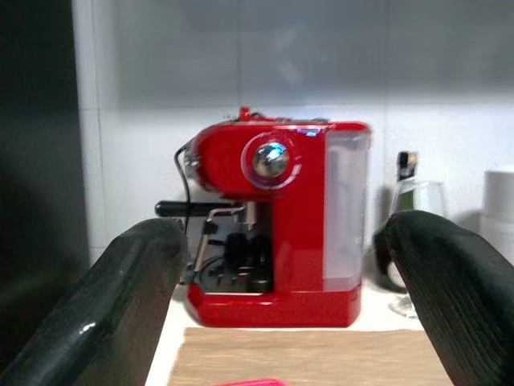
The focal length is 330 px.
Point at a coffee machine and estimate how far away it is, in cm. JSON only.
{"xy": [290, 176], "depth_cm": 42.9}
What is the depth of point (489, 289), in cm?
6.0
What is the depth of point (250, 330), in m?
0.443
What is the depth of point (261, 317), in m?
0.451
